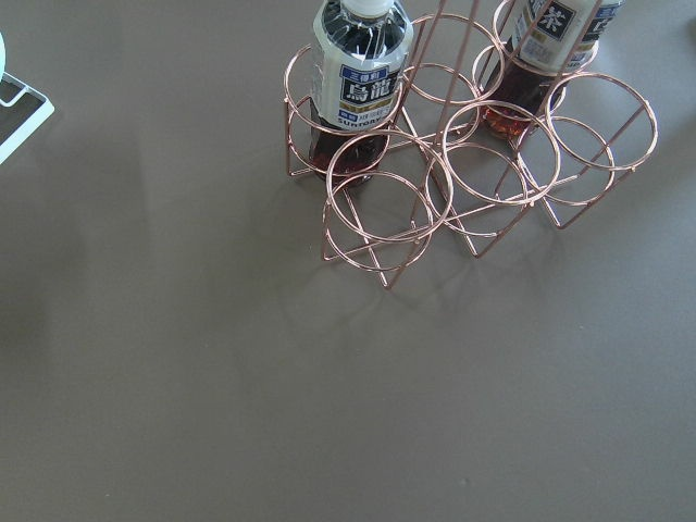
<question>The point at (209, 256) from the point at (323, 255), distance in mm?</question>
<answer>Around 98 millimetres</answer>
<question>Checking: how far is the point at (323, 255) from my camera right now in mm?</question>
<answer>Around 443 millimetres</answer>
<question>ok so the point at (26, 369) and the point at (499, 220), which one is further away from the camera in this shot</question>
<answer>The point at (499, 220)</answer>
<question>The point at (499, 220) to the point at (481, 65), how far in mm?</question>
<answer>Around 173 millimetres</answer>
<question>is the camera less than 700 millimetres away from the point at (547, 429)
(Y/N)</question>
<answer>Y</answer>
